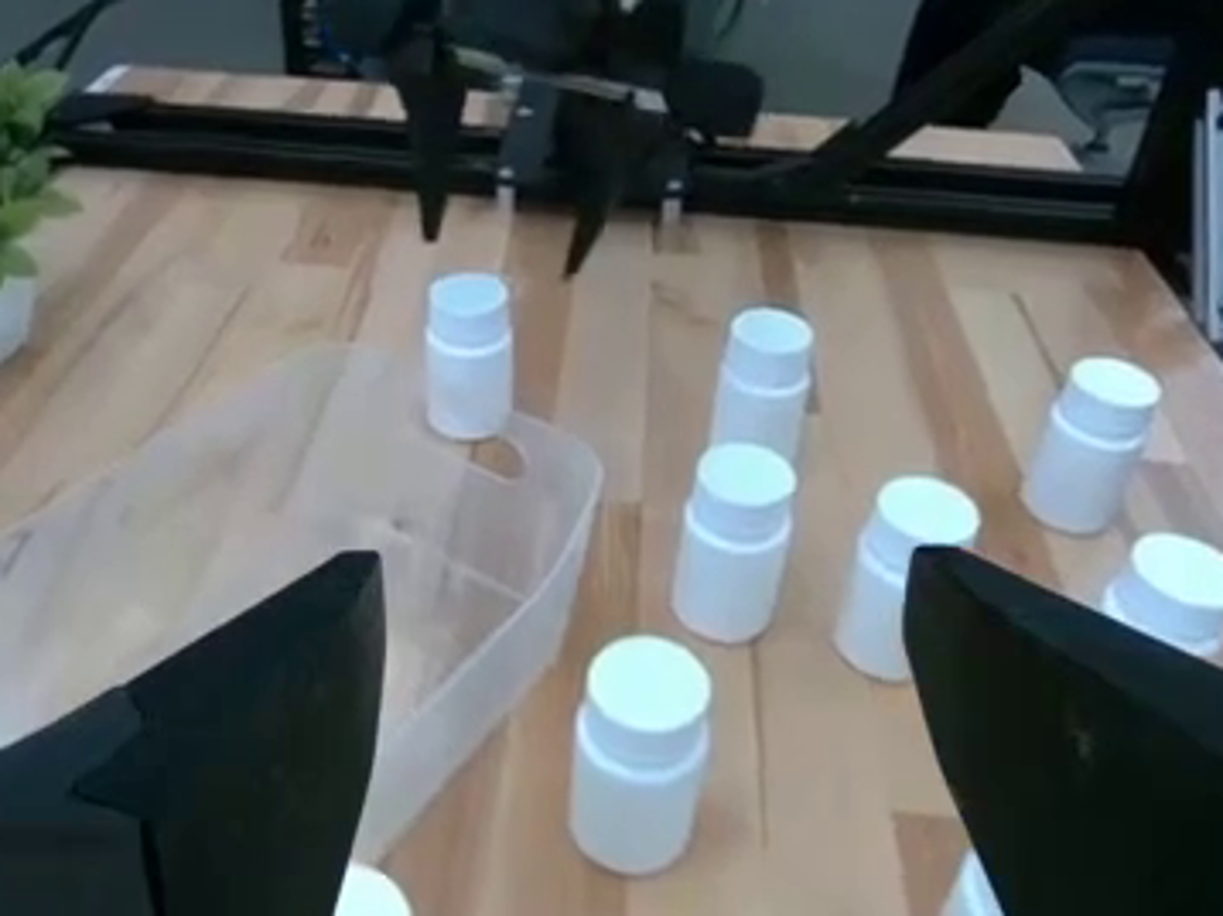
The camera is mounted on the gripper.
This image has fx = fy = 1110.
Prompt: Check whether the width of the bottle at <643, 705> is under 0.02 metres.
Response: no

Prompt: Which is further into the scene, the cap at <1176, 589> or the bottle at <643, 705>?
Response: cap

